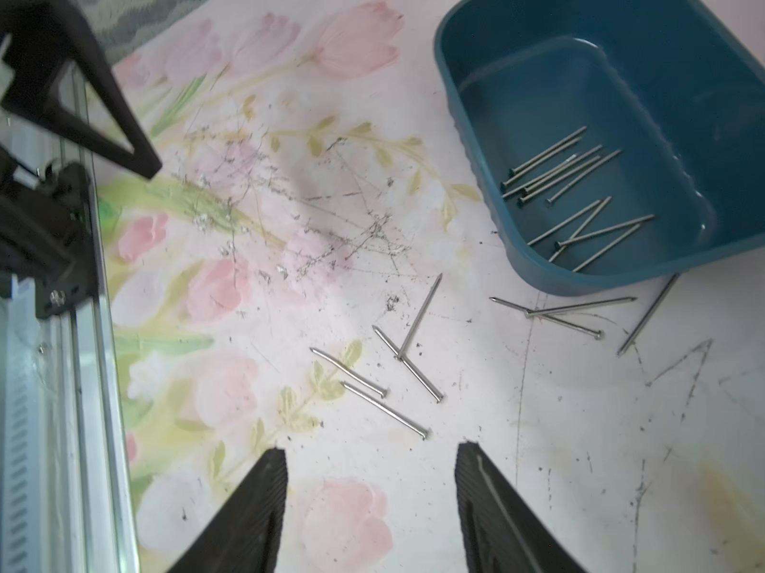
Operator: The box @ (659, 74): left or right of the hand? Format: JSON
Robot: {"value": "right"}
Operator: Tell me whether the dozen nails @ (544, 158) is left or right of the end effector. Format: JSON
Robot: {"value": "right"}
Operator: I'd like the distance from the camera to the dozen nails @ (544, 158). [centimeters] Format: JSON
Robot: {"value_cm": 26.7}
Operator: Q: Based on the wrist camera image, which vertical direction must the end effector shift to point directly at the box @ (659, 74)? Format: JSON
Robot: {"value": "up"}
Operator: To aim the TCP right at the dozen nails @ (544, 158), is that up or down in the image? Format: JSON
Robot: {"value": "up"}
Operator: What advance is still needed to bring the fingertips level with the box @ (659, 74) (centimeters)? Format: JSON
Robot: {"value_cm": 22.0}
